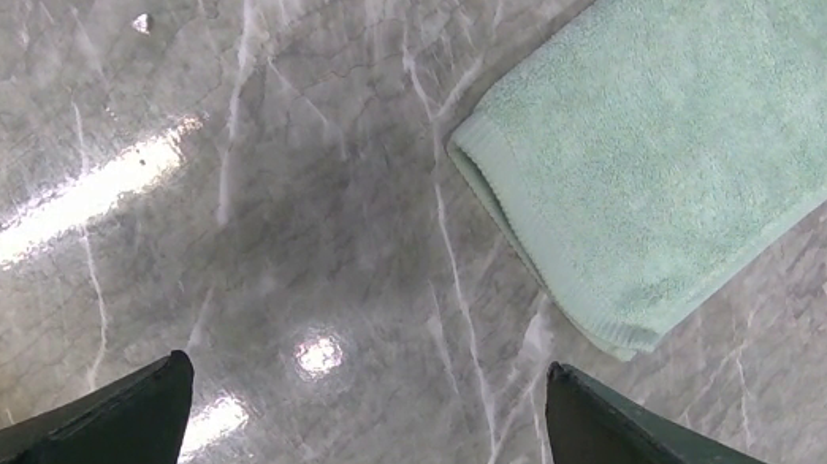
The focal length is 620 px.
The left/right gap between the gripper fingers and the green towel located at (721, 92) measures 13.5 cm to the right.
